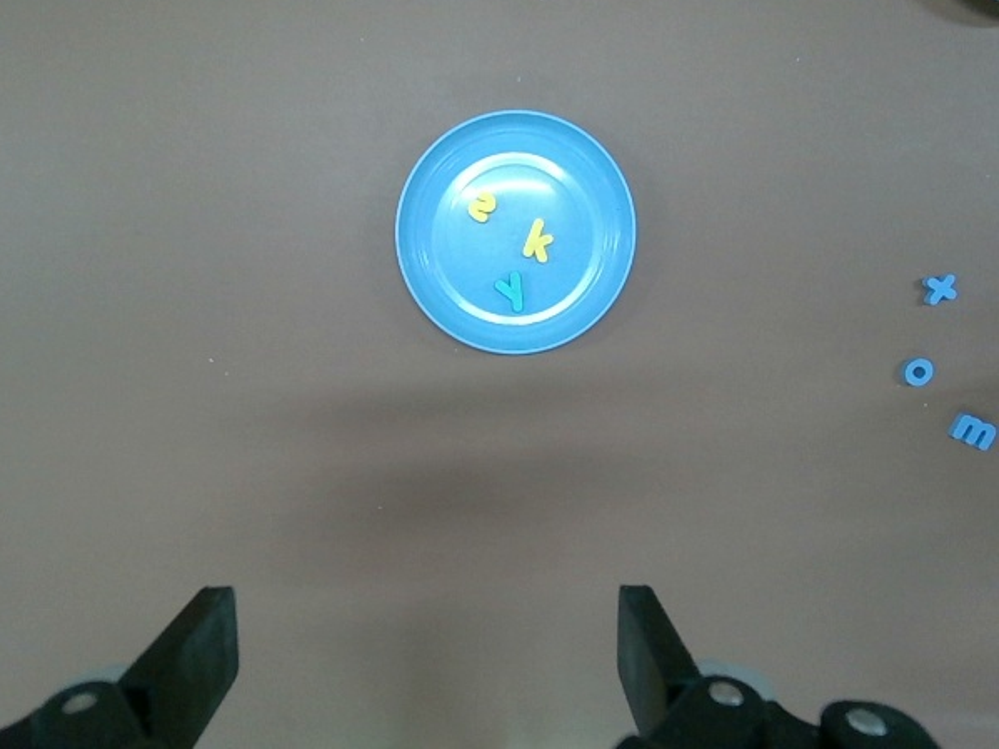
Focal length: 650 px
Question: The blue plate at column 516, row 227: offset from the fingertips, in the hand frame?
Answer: 4.8 cm to the right, then 13.6 cm up, then 39.6 cm forward

